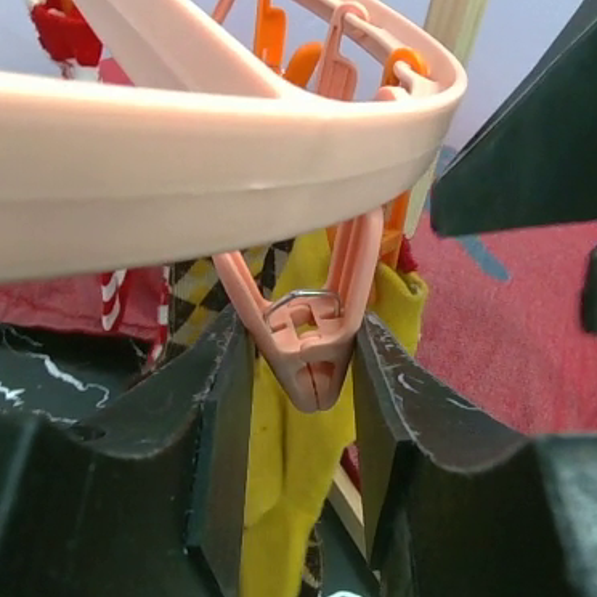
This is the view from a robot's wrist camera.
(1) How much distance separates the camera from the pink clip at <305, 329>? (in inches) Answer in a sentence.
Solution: The z-distance from the camera to the pink clip at <305, 329> is 5.1 inches.
